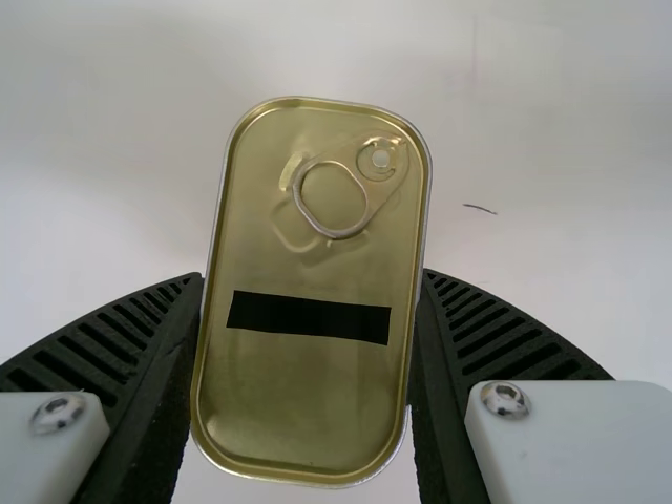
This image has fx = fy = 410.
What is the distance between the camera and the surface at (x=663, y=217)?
Approximately 278 mm.
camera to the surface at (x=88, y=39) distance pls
Approximately 211 mm.
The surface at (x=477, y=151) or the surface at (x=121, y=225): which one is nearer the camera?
The surface at (x=121, y=225).
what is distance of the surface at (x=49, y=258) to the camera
Approximately 207 mm.
